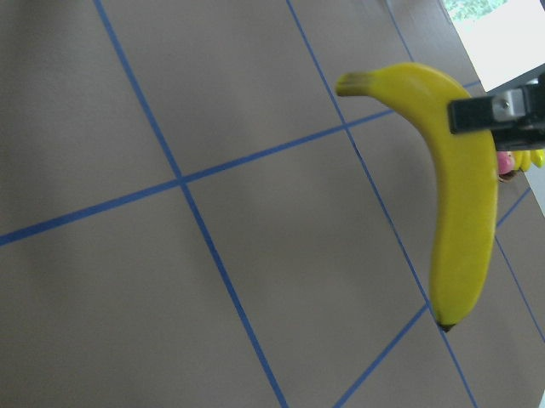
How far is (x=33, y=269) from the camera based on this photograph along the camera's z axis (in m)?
0.404

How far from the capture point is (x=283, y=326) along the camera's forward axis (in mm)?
569

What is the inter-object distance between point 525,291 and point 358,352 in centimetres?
70.1

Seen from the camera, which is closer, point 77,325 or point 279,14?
point 77,325

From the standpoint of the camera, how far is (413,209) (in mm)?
856

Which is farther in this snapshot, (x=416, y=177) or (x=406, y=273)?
(x=416, y=177)

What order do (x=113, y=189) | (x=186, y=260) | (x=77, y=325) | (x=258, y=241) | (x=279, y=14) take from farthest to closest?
1. (x=279, y=14)
2. (x=258, y=241)
3. (x=186, y=260)
4. (x=113, y=189)
5. (x=77, y=325)

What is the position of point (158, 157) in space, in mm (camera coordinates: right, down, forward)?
(-151, -64, 525)

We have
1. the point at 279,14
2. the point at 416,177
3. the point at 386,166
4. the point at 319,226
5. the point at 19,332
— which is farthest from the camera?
the point at 416,177

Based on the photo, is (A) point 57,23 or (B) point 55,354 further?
(A) point 57,23

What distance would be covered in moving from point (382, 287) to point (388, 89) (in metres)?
0.508

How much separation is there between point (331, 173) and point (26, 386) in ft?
1.782

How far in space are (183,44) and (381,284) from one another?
0.528 m

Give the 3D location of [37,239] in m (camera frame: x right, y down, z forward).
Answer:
(-0.247, 0.035, 0.414)

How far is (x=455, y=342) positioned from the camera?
0.812 m

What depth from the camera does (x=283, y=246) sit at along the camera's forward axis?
0.609m

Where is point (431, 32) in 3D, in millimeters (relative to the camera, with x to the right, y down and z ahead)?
(474, -518, 1178)

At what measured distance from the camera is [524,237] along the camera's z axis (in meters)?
1.172

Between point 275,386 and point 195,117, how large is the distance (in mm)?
394

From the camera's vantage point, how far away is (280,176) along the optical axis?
649mm

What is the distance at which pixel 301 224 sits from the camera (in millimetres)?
646

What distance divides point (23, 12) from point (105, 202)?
0.250m

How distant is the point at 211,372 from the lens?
1.595ft
